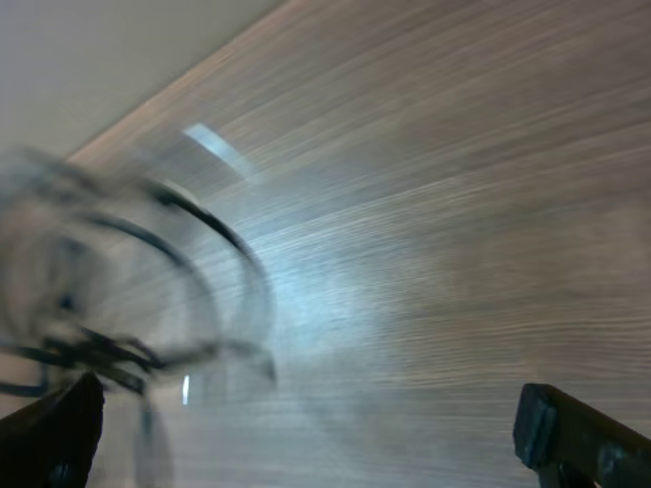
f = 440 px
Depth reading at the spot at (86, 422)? 3.5 inches.
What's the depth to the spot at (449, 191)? 13.1 inches.
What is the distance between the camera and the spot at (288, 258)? 16.3 inches.
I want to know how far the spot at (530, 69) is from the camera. 12.1 inches.
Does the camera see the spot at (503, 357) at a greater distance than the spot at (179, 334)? No.
